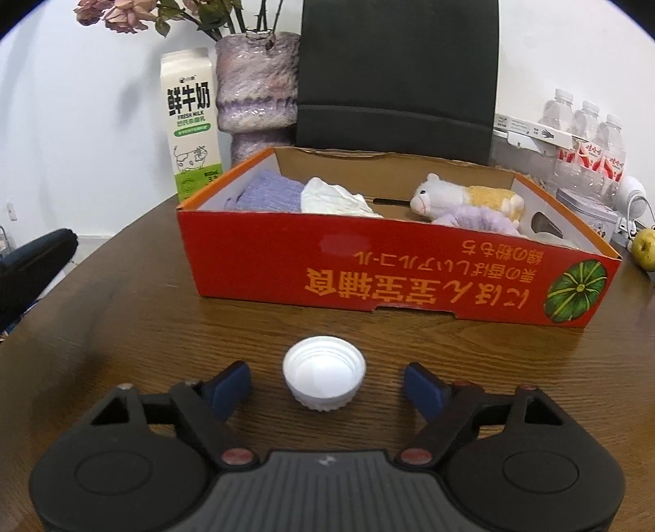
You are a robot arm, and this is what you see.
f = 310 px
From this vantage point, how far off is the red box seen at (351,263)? About 18.2 centimetres
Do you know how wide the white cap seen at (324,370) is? About 4.1 centimetres
